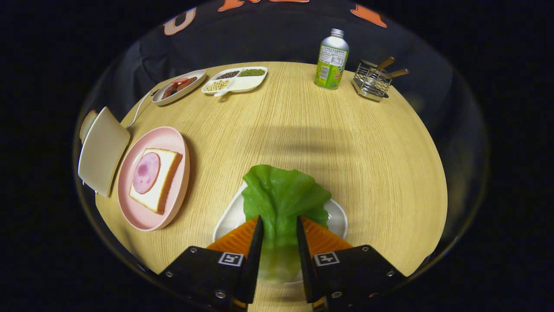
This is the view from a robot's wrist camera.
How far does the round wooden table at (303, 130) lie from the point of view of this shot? Approx. 22.6 centimetres.
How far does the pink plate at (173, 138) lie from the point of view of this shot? Approx. 19.7 centimetres.
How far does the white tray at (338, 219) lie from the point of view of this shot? Approx. 15.0 centimetres.
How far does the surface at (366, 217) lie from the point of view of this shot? Approx. 15.4 centimetres.
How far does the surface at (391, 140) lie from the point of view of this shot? Approx. 21.8 centimetres.
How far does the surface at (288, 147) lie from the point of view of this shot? Approx. 21.1 centimetres.
